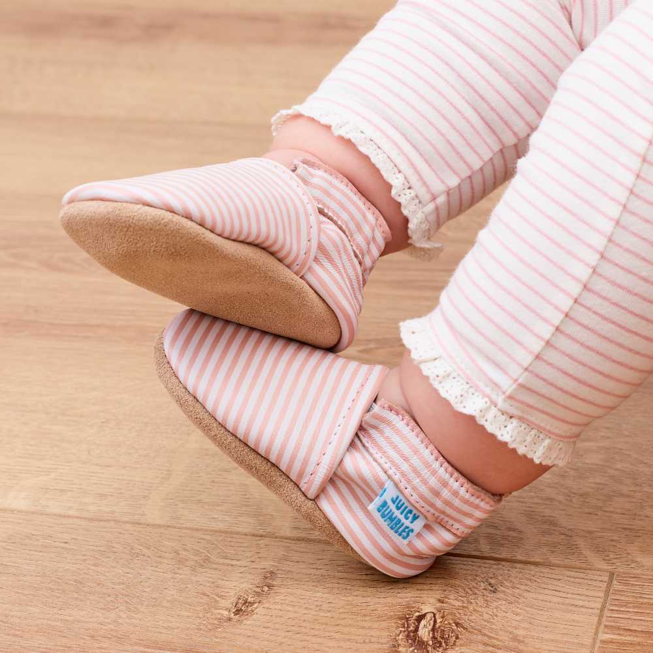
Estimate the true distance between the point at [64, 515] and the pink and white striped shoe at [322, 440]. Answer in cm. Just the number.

11.1

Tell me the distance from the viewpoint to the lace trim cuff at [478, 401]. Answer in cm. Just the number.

48.1

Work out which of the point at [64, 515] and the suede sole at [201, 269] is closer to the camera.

suede sole at [201, 269]

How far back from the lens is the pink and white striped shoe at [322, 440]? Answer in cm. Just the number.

50.4

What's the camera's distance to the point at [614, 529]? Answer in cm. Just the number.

53.5

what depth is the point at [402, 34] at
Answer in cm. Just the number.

53.9

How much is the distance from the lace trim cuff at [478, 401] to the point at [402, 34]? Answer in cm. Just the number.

14.1

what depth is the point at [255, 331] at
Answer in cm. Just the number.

51.8

